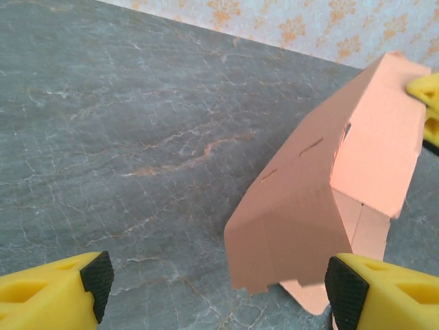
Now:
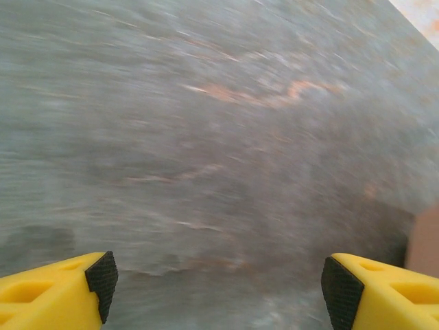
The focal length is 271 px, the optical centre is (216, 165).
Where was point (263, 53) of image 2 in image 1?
[177, 134]
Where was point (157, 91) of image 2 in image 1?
[101, 184]
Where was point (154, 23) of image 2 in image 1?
[95, 145]
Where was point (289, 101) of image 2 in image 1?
[204, 158]
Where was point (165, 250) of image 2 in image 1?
[119, 278]
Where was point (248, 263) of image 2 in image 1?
[183, 276]
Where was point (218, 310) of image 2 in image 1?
[163, 310]
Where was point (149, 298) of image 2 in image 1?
[111, 309]
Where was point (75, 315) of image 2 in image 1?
on the gripper
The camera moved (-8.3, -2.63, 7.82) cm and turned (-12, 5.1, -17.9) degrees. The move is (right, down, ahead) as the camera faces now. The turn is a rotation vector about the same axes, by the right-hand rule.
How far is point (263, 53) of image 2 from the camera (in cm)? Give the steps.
Same point in image 1: (177, 134)
Lens distortion: small
Without the rotation = (177, 134) rotated by (12, -5.1, 17.9) degrees = (171, 59)
Disparity in x = 171 - 263 = -92 px
Pixels from centre = 171 - 216 = -45 px
Depth = (focal length * move right - pixels from centre * move ahead) / disparity = (271 * (-8.3) - (-45) * 7.82) / (-92) = (-2249.3 - (-351.9)) / (-92) = -1897.4 / (-92) = 20.6 cm
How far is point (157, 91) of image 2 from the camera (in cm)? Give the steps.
Same point in image 1: (101, 184)
Lens distortion: small
Without the rotation = (101, 184) rotated by (12, -5.1, 17.9) degrees = (78, 85)
Disparity in x = 78 - 157 = -79 px
Pixels from centre = 78 - 216 = -138 px
Depth = (focal length * move right - pixels from centre * move ahead) / disparity = (271 * (-8.3) - (-138) * 7.82) / (-79) = (-2249.3 - (-1079.16)) / (-79) = -1170.14 / (-79) = 14.8 cm
